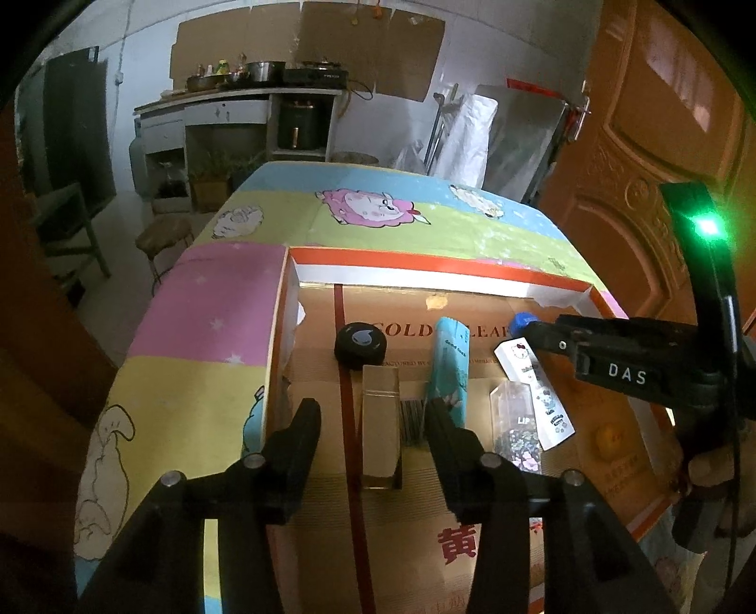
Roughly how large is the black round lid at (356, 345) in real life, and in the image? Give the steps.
Real size ≈ 2.8 cm
Endpoints: (335, 341), (385, 351)
Apparent size = √((385 − 335)² + (351 − 341)²) = 51 px
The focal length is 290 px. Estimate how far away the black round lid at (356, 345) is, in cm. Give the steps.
Depth = focal length × real size ÷ apparent size = 290 × 2.8 ÷ 51 = 15.9 cm
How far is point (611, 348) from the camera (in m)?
0.100
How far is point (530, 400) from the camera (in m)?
0.144
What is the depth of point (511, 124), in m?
1.167
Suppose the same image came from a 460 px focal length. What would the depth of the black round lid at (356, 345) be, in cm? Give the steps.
Depth = focal length × real size ÷ apparent size = 460 × 2.8 ÷ 51 = 25.3 cm
